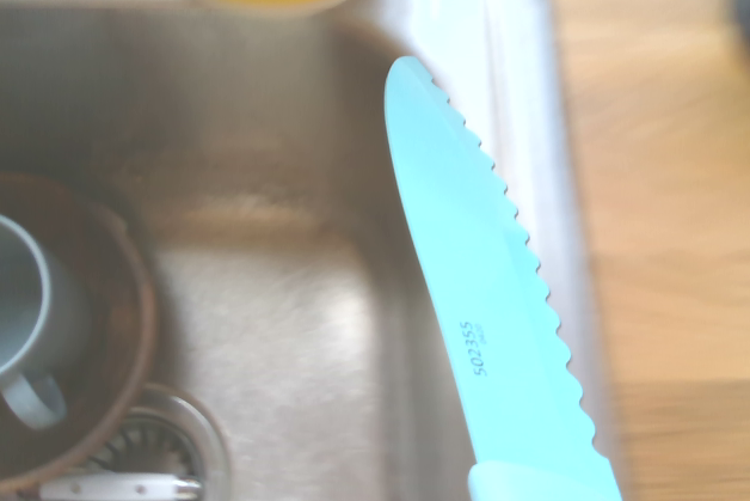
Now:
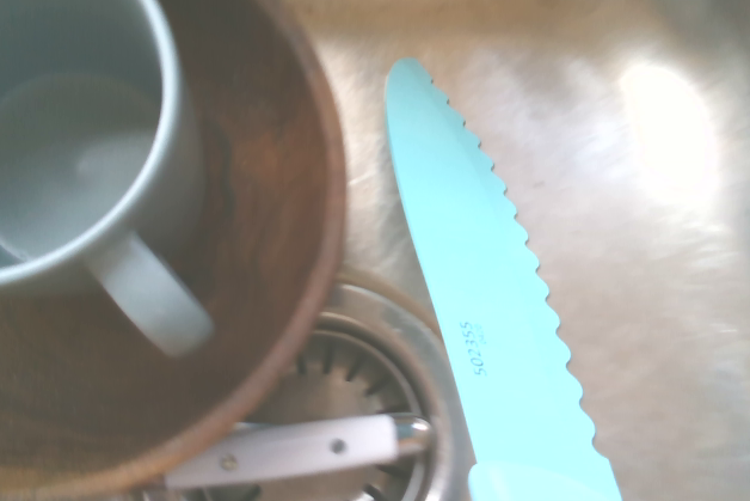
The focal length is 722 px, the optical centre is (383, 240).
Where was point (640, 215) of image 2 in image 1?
[344, 363]
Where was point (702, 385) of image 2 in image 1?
[359, 471]
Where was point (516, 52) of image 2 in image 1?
[289, 255]
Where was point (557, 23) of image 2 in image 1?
[316, 240]
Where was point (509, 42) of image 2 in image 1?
[285, 249]
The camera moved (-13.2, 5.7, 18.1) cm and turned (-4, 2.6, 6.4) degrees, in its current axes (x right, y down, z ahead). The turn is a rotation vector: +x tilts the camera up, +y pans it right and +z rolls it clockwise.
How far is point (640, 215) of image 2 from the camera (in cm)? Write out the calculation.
In image 1: (344, 363)
Lens distortion: small
Corrected for the turn = (344, 363) rotated by (4, -2.6, -6.4) degrees = (323, 317)
Shift in x = 323 - 640 = -317 px
Pixels from centre = 323 - 383 = -60 px
Depth = (focal length * move right - pixels from centre * move ahead) / shift = (722 * (-13.2) - (-60) * 18.1) / (-317) = (-9530.4 - (-1086)) / (-317) = -8444.4 / (-317) = 26.6 cm
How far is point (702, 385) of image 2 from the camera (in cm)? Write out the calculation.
In image 1: (359, 471)
Lens distortion: small
Corrected for the turn = (359, 471) rotated by (4, -2.6, -6.4) degrees = (350, 420)
Shift in x = 350 - 702 = -352 px
Pixels from centre = 350 - 383 = -33 px
Depth = (focal length * move right - pixels from centre * move ahead) / shift = (722 * (-13.2) - (-33) * 18.1) / (-352) = (-9530.4 - (-597.3)) / (-352) = -8933.1 / (-352) = 25.4 cm
